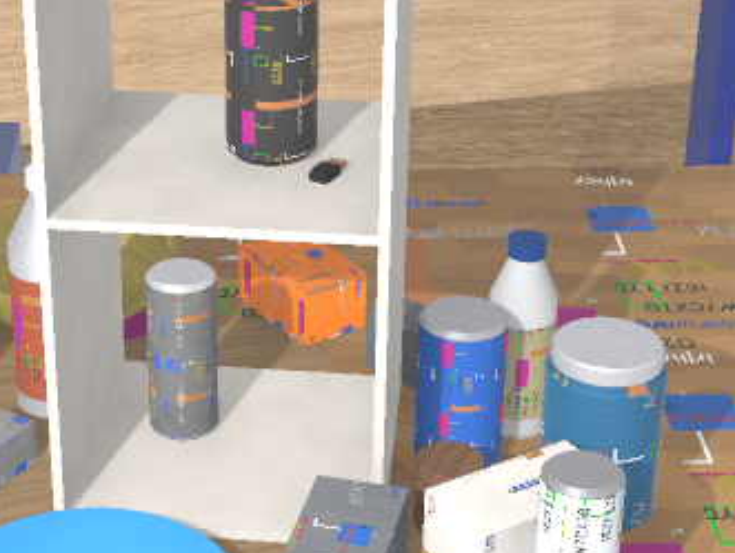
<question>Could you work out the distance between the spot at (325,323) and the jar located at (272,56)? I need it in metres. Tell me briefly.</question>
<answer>I'd say 0.37m.</answer>
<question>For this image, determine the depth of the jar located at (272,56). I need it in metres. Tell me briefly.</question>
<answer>It's 1.31m away.</answer>
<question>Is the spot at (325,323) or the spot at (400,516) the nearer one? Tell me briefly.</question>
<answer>It looks like the spot at (400,516) is nearer.</answer>
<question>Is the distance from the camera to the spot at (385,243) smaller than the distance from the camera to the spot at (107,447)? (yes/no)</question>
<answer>yes</answer>
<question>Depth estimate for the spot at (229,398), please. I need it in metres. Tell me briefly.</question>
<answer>Estimated at 1.54m.</answer>
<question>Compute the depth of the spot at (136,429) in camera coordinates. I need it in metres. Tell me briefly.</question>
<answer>Close to 1.50m.</answer>
